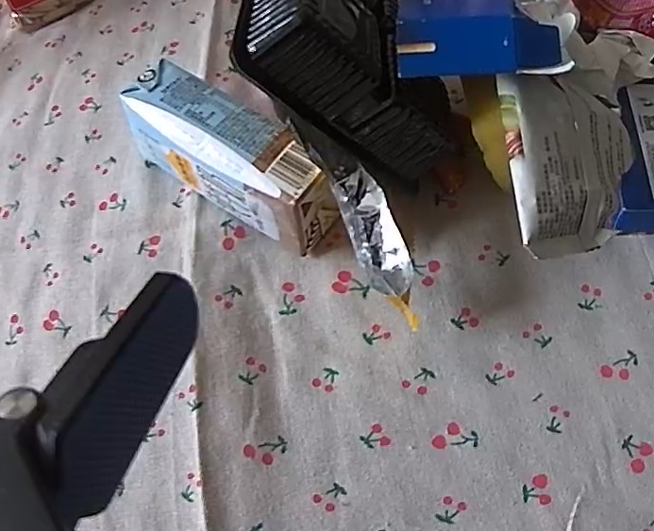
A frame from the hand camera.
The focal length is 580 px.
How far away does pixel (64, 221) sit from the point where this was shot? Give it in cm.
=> Around 31.0 centimeters
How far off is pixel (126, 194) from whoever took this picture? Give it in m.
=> Around 0.312 meters
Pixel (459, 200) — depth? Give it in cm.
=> Around 28.5 centimeters
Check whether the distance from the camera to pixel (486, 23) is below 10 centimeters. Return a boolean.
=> False
